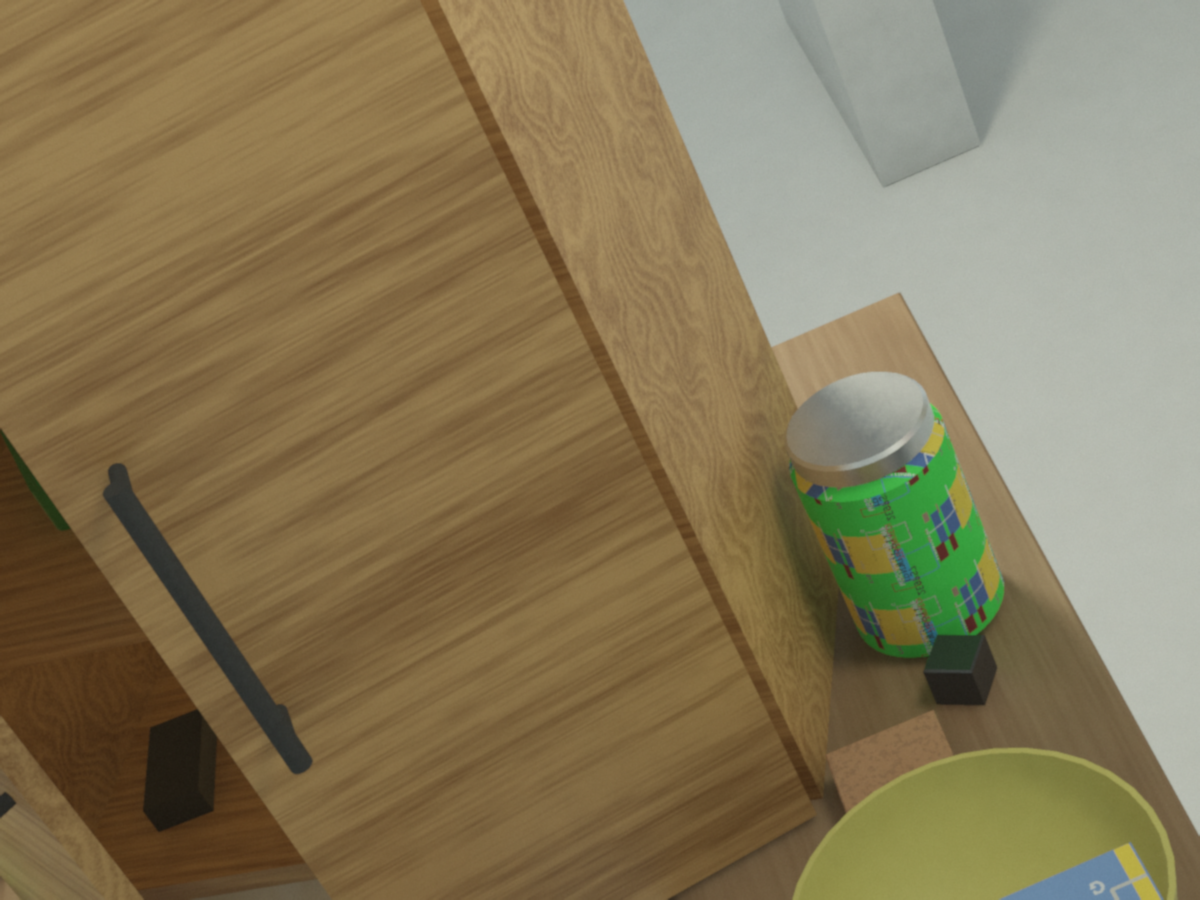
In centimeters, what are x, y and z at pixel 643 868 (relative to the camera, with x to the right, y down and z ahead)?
(2.2, 21.1, 110.1)

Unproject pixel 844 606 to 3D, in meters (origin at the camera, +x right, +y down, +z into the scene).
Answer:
(0.139, 0.089, 1.240)

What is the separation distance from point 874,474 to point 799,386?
31.8cm

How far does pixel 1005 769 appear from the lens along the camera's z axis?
1.038 metres

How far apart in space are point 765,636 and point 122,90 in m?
0.441

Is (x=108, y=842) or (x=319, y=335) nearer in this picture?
(x=319, y=335)

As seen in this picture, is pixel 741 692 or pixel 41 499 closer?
pixel 741 692

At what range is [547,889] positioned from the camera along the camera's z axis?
108.8cm

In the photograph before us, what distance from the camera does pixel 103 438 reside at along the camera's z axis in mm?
895

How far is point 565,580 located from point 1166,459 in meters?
1.805

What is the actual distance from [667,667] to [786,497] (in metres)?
0.178

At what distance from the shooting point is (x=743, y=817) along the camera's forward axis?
3.629ft

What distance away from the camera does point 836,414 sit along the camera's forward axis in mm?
1140

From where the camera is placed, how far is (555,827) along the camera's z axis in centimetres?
107.0

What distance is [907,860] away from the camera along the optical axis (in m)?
1.050

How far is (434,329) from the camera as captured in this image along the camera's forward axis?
91.9 cm

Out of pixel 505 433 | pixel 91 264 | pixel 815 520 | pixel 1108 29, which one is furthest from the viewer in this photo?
pixel 1108 29
